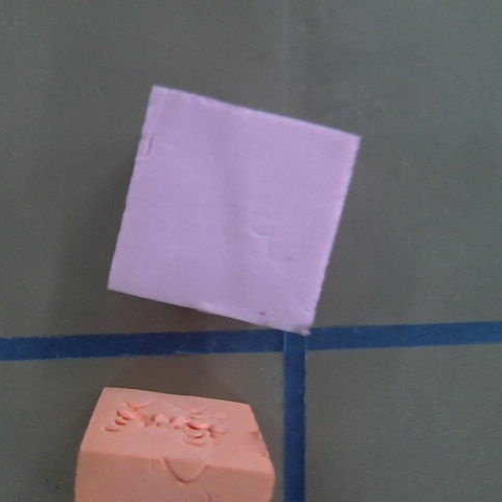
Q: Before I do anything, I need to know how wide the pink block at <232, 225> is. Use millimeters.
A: 62 millimeters
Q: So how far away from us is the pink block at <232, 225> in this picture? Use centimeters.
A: 14 centimeters
